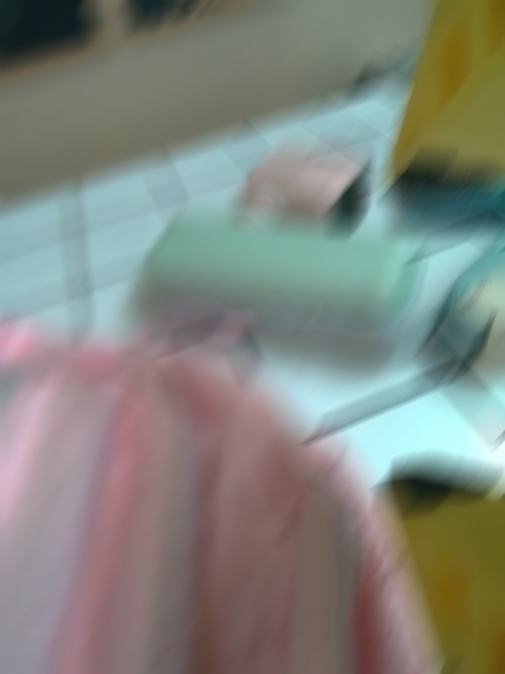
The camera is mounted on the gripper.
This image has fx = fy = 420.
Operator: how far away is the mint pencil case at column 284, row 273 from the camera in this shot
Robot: 241 mm
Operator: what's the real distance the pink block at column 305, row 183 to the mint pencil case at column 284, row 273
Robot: 84 mm
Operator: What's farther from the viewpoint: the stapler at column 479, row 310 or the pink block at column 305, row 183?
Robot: The pink block
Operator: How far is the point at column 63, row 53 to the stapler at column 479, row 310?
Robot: 507 mm
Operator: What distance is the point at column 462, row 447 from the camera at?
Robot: 203 mm
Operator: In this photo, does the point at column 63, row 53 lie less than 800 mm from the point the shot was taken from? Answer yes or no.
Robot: Yes
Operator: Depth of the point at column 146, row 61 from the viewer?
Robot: 483 mm
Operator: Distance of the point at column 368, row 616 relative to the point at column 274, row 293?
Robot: 158 mm
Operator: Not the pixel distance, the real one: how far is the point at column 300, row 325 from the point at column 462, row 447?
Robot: 103 mm
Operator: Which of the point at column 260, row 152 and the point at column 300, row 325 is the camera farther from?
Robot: The point at column 260, row 152
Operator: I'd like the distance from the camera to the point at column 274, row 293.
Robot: 239 mm
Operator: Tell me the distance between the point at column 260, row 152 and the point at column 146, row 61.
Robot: 183 mm
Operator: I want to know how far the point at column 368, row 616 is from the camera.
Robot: 154 mm
